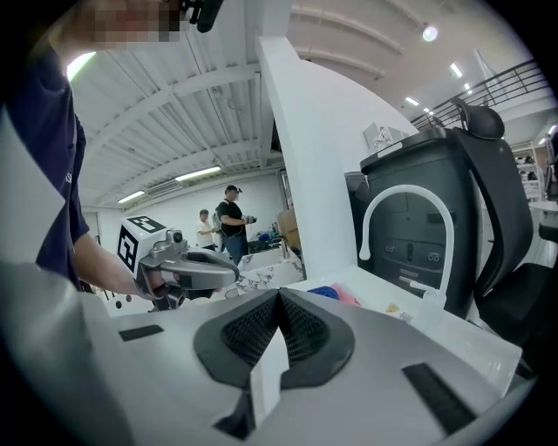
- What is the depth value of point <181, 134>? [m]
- The depth is 1.741 metres.
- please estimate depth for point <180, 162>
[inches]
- Estimated at 96.0 inches.
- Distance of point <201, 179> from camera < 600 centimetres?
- yes
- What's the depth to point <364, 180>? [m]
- Its depth is about 0.915 metres.
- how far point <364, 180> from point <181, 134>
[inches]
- About 112.1 inches, straight-line.
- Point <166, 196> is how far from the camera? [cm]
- Maybe 332.5 centimetres.
